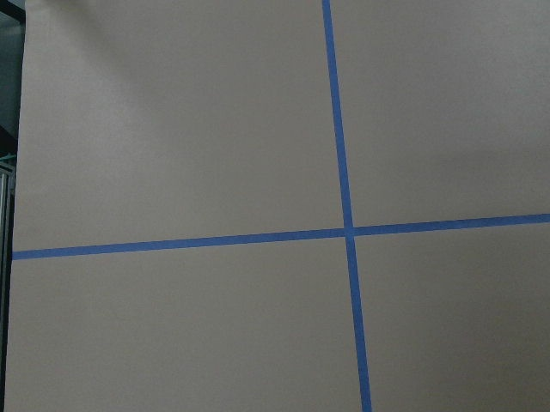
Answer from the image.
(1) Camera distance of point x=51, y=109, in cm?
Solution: 50.7 centimetres
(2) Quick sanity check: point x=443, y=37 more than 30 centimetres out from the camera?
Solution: yes
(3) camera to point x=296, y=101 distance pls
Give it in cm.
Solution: 48.4 centimetres
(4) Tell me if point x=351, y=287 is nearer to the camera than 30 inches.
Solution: yes
